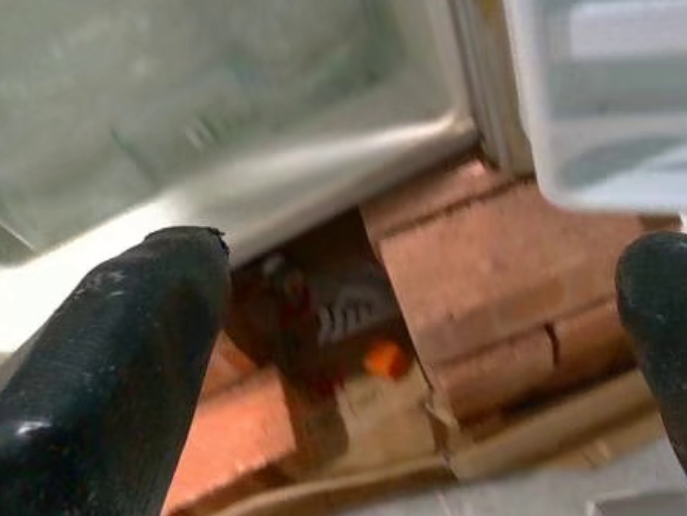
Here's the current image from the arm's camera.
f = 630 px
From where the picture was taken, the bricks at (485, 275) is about 17.9 inches away.
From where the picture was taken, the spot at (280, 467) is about 22.8 inches away.
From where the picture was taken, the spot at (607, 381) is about 20.6 inches away.
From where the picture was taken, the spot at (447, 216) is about 19.5 inches away.
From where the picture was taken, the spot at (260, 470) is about 22.6 inches away.
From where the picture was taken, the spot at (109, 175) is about 20.6 inches away.
